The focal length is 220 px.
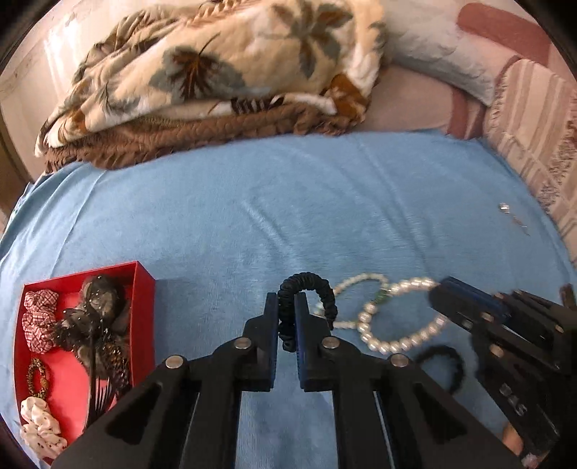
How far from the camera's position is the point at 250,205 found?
0.245m

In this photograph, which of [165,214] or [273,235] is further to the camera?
[165,214]

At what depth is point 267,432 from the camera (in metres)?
0.116

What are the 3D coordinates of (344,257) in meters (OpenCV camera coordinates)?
(0.054, 0.014, 0.204)

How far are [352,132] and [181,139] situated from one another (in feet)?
0.992

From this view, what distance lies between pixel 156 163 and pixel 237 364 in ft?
1.208

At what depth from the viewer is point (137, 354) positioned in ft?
0.400

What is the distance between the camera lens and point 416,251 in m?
0.206

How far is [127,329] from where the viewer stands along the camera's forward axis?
0.128 meters

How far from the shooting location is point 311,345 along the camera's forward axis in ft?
0.260

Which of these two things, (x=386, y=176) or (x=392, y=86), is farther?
(x=392, y=86)

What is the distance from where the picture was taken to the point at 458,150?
0.344 metres

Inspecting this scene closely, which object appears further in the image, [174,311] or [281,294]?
[174,311]

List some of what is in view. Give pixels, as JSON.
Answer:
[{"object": "checked scrunchie", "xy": [37, 318]}, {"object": "black coiled hair tie", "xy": [317, 288]}, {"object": "dark feathered hair comb", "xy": [98, 324]}, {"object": "thinner bead strand", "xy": [356, 283]}, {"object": "pearl bracelet", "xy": [393, 343]}, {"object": "white spotted scrunchie", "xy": [37, 420]}]

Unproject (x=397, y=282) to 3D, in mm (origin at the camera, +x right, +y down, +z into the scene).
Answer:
(103, 37, 187)

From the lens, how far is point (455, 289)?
0.110m

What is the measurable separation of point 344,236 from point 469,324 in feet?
0.483

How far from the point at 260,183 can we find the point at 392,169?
192 mm
